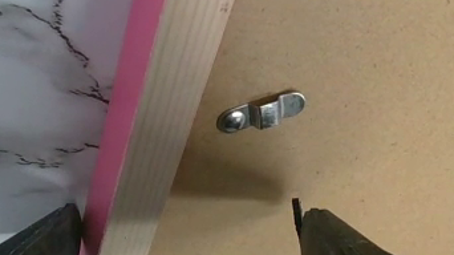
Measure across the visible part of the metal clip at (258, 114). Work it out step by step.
Real span ≈ 2.4 cm
Endpoints: (218, 128), (304, 100)
Apparent span = sqrt((304 - 218)^2 + (128 - 100)^2) = 90 px
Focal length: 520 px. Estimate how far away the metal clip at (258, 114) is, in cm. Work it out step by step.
Distance = focal length * real span / apparent span = 520 * 2.4 / 90 = 13.9 cm
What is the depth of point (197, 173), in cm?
14.5
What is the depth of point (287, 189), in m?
0.16
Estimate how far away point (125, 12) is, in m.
0.12
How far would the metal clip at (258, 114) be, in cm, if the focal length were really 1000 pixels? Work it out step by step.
Distance = focal length * real span / apparent span = 1000 * 2.4 / 90 = 26.7 cm
